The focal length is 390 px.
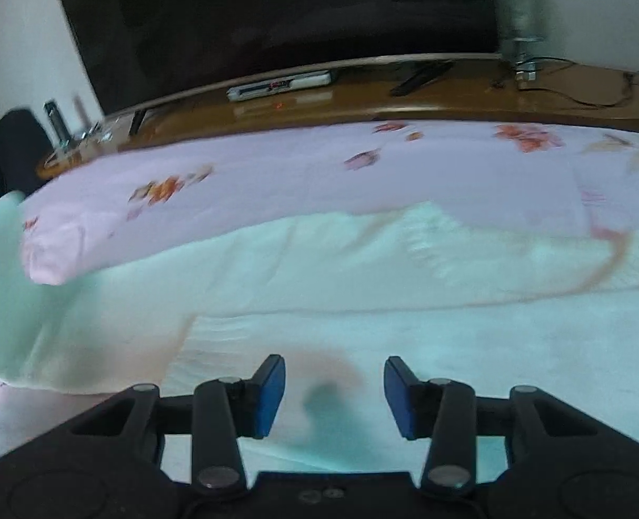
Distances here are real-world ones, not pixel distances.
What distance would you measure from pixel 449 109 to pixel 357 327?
1.954 feet

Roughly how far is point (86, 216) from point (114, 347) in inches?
10.24

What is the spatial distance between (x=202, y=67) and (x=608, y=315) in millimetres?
1066

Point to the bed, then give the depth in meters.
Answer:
(292, 183), 0.366 meters

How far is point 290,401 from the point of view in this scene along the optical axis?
0.595 ft

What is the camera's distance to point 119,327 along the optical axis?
0.259 metres

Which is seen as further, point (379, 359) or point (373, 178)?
point (373, 178)

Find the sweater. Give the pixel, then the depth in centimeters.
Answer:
(503, 347), 17.7 centimeters

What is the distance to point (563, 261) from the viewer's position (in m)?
0.214

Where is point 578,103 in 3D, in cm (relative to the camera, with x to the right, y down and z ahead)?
(50.7, -31.5, 60.6)

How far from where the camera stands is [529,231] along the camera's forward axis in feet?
0.811

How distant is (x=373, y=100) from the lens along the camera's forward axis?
76.5cm

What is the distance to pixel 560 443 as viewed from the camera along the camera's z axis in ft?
0.187

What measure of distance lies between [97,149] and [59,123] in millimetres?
514

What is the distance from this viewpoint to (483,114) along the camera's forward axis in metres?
0.639

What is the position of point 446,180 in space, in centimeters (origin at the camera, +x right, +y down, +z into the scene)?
(10.7, -6.7, 31.5)

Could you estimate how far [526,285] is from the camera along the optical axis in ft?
0.679

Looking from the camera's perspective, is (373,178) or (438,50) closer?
(373,178)
